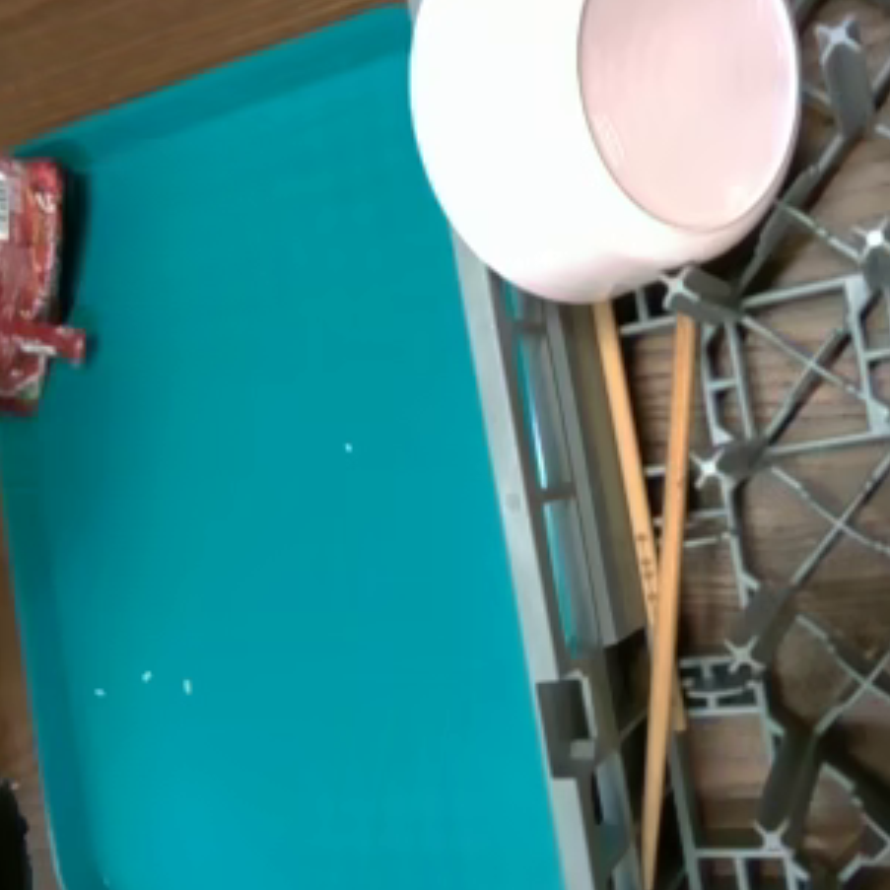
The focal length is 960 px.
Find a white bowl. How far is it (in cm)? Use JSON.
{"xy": [601, 57], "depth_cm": 23.6}
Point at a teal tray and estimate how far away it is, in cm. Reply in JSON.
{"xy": [294, 773], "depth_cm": 44.4}
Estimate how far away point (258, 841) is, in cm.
45.7
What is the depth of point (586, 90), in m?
0.235
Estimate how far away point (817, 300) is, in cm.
32.9
